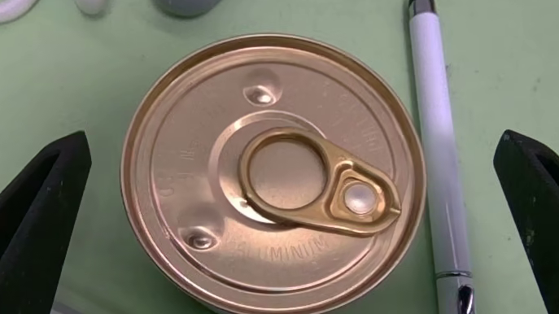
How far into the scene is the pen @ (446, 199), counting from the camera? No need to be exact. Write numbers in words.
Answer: six inches
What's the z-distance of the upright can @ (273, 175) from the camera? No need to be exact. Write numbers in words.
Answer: five inches
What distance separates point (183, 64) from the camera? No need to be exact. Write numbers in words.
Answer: five inches
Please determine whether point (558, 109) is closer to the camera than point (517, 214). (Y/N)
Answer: N
